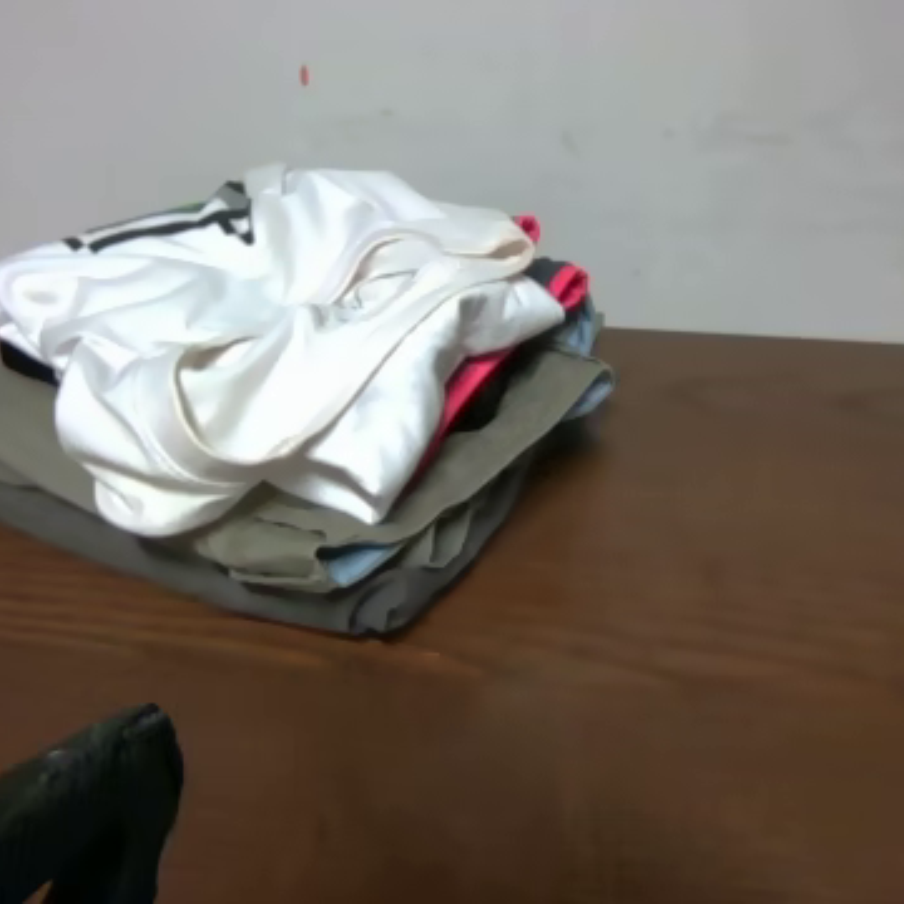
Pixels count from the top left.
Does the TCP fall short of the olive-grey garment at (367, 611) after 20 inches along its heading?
No
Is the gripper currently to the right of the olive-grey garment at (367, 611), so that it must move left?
Yes
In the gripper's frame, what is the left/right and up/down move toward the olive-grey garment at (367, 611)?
Left: 3.0 inches, down: 4.7 inches
